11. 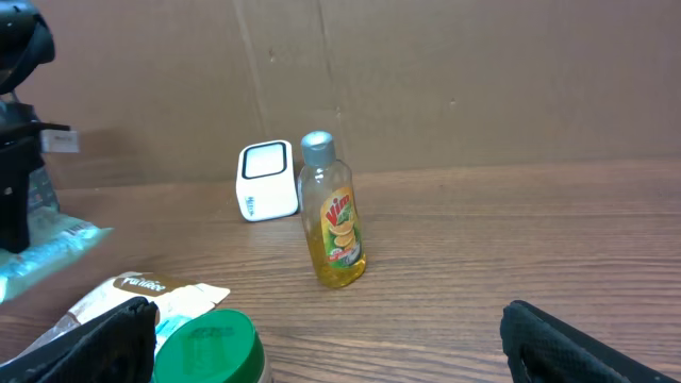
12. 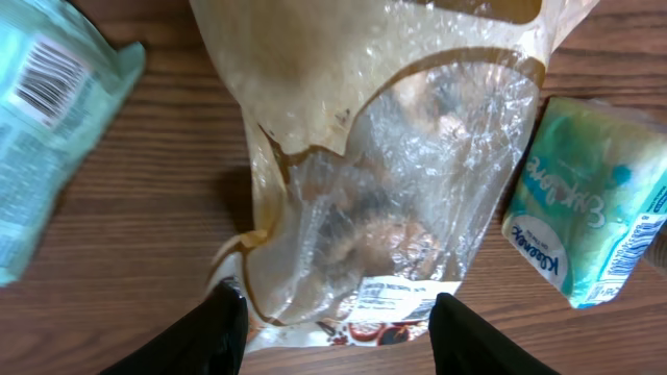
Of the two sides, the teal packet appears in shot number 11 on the left.
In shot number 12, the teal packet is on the right.
